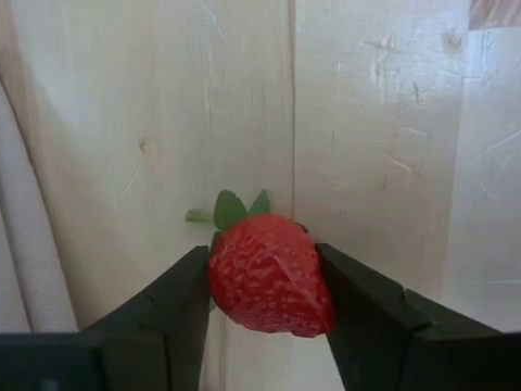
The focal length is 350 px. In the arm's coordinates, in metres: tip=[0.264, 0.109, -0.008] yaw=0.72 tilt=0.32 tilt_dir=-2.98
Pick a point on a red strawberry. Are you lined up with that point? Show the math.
Red strawberry: at (268, 272)
Where the gripper would land: (262, 258)
Gap right in the picture ≈ 0.005 m
Gap up in the picture ≈ 0.004 m
Picture right, in the arm's axes = (cos(yaw), sin(yaw)) = (cos(0.72), sin(0.72)) = (0.752, 0.659)
Picture up, in the arm's axes = (-sin(yaw), cos(yaw)) = (-0.659, 0.752)
Move = gap right × picture right + gap up × picture up = 0.005 × (0.752, 0.659) + 0.004 × (-0.659, 0.752) = (0.001, 0.006) m
New position = tip + move = (0.264, 0.109) + (0.001, 0.006) = (0.265, 0.115) m
Length of the move = √(0.001² + 0.006²) = 0.006 m
Lined up (within 0.02 m)? 0.006 < 0.02, so yes
